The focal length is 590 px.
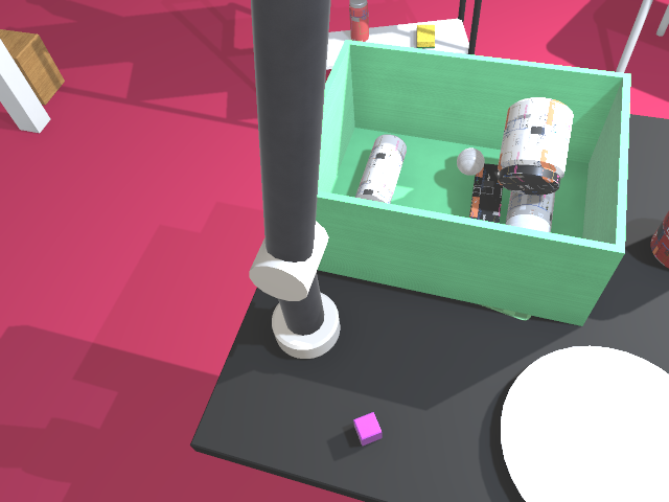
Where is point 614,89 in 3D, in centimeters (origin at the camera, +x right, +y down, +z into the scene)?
(38.3, -22.1, 81.0)

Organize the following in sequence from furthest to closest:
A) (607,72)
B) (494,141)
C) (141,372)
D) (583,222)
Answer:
(141,372) → (494,141) → (583,222) → (607,72)

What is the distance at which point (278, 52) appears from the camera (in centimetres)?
39.1

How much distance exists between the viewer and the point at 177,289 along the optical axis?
182.6 centimetres

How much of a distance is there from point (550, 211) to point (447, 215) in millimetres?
218

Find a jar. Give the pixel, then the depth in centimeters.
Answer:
(534, 145), 75.7 centimeters

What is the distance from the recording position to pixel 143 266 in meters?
1.885

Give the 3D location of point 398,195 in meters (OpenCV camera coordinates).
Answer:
(0.100, -0.087, 0.922)

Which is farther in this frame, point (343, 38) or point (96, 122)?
point (96, 122)

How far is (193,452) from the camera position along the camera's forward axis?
5.038ft

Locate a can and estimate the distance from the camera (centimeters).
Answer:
[383, 169], 88.4 centimeters

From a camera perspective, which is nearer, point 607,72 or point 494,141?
point 607,72

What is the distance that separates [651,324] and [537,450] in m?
0.238

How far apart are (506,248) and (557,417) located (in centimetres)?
21.4

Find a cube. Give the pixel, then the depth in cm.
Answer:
(367, 429), 69.5 cm

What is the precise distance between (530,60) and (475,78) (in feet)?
5.321

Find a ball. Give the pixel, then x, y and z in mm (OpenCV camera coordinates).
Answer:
[470,161], at (198, -130, 859)

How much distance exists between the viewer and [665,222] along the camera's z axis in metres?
0.788

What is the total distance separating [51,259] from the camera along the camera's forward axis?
1927 mm

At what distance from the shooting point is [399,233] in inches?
28.61

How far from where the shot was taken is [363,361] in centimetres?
77.2
